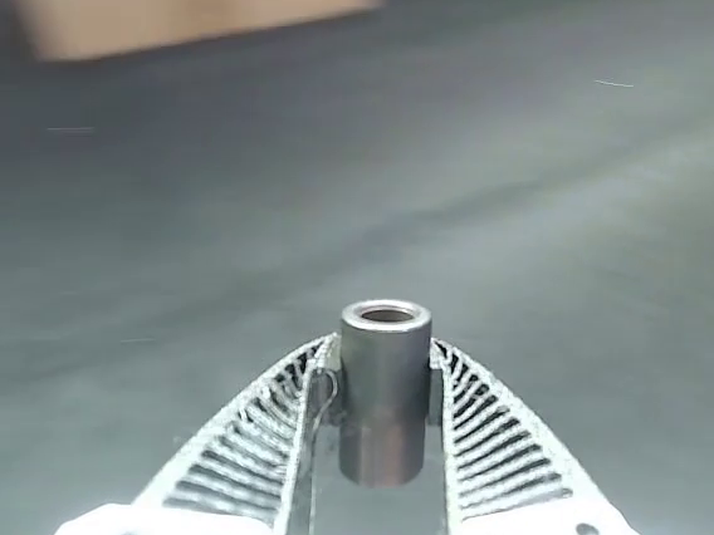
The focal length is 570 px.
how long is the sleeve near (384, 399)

1.5 inches

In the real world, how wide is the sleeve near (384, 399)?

0.7 inches

